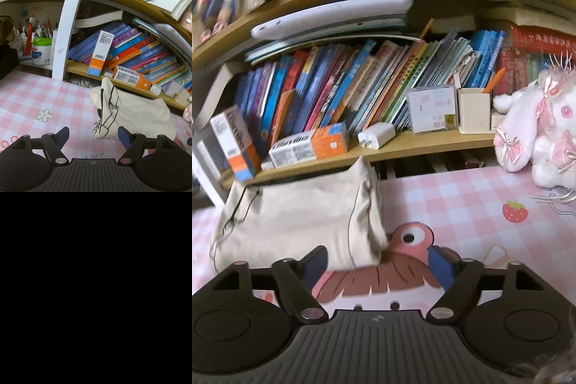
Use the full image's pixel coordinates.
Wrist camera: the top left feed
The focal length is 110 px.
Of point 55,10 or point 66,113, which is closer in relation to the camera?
point 66,113

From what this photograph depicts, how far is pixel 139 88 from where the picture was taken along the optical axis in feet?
1.266

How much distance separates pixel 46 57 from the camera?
373 millimetres

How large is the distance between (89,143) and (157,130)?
6.66 inches

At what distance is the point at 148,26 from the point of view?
28.0 cm

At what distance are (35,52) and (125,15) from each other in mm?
361

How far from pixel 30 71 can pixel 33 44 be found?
0.106 m

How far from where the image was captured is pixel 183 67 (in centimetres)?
37.9

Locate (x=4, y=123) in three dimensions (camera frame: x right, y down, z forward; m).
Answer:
(-0.195, 0.055, 0.170)

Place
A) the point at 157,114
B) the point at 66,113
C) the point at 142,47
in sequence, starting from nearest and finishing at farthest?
the point at 66,113 < the point at 157,114 < the point at 142,47

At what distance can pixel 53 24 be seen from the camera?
0.430 metres

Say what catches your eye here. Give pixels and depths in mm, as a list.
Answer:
- cream garment (135, 112): 264 mm

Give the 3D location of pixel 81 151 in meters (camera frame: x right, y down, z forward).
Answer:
(-0.027, 0.103, 0.189)

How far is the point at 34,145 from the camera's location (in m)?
0.076

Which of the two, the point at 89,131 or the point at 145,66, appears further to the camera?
the point at 145,66

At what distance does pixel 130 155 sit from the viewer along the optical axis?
0.063 m

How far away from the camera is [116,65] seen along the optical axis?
15.03 inches

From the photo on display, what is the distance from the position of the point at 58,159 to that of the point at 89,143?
16.0 cm
